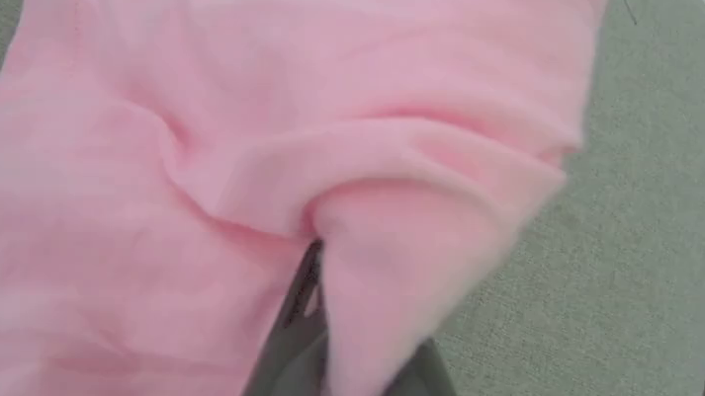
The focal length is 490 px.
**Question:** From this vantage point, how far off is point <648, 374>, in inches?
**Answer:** 9.9 inches

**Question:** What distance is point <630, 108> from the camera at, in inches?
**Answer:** 11.6 inches

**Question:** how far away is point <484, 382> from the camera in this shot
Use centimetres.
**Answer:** 21.1 centimetres

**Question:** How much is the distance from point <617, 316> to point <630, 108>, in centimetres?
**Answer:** 12.8 centimetres

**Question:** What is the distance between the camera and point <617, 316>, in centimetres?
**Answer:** 25.1 centimetres

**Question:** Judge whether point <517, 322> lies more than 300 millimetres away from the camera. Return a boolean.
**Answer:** false

